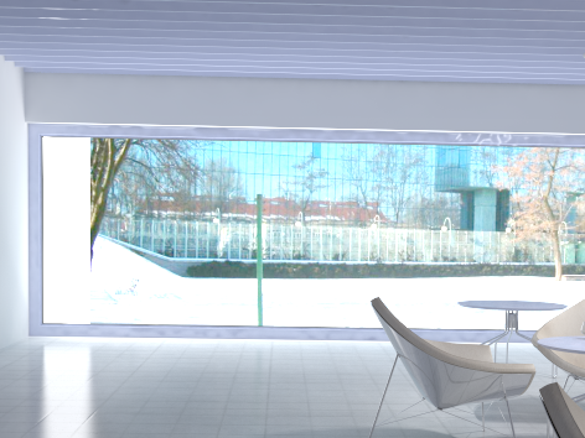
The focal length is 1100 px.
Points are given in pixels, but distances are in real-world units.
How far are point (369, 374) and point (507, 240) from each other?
14.7 ft

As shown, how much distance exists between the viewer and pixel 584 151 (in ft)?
39.9

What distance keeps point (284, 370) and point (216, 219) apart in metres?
4.07

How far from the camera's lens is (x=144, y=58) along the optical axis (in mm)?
9603

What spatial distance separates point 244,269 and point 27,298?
8.59 ft

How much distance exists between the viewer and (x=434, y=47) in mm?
8573

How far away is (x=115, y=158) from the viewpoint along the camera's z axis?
39.7ft

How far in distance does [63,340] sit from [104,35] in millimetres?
3172

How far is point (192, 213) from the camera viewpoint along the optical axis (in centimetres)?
1211

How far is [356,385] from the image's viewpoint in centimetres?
758

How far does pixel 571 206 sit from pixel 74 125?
545cm

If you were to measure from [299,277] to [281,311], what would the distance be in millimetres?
417

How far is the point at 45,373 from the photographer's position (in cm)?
797

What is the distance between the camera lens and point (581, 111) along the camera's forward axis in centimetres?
1037

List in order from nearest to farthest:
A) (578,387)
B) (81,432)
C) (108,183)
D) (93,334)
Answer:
(81,432) → (578,387) → (93,334) → (108,183)

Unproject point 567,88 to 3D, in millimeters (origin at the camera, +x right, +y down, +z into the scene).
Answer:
(2570, -1217, 10367)

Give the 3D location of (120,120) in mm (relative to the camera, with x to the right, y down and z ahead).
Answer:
(-1585, -902, 10332)

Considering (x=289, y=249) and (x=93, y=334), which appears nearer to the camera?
(x=93, y=334)

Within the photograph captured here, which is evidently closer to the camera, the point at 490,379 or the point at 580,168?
the point at 490,379

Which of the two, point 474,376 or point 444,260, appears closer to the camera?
point 474,376

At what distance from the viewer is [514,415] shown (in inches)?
255

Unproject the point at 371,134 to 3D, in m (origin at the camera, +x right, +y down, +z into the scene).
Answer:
(0.75, -0.80, 10.49)

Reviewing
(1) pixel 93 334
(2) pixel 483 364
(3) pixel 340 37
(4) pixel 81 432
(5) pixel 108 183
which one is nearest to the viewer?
(2) pixel 483 364
